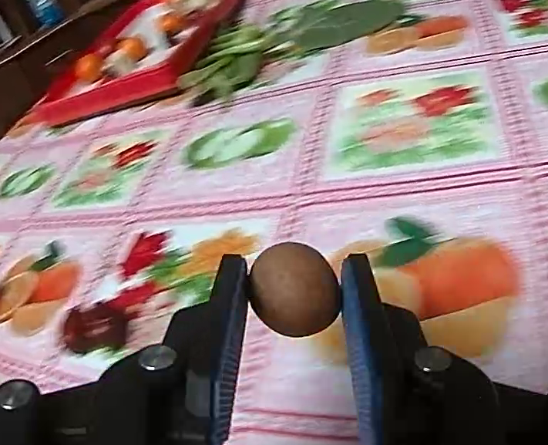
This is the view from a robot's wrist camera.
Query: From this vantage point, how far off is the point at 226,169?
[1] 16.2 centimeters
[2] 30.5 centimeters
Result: [2] 30.5 centimeters
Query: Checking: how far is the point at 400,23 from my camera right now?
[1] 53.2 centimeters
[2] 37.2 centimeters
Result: [2] 37.2 centimeters
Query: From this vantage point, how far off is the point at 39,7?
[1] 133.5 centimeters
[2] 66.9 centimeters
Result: [1] 133.5 centimeters
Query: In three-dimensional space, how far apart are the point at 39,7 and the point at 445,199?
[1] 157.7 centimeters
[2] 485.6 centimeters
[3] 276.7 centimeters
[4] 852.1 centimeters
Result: [1] 157.7 centimeters
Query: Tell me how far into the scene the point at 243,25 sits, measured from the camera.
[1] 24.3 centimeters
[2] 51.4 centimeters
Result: [2] 51.4 centimeters
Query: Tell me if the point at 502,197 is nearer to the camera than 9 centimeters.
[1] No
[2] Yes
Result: [1] No
